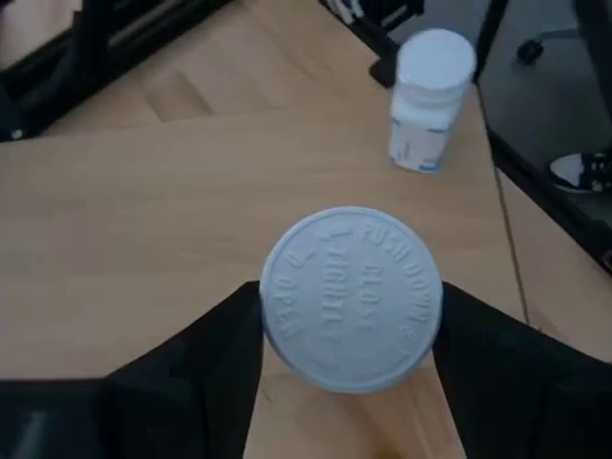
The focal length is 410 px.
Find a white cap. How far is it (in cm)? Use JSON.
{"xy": [436, 52], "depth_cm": 21.3}
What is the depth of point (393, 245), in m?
0.098
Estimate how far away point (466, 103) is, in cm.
29.7
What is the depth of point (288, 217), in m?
0.288
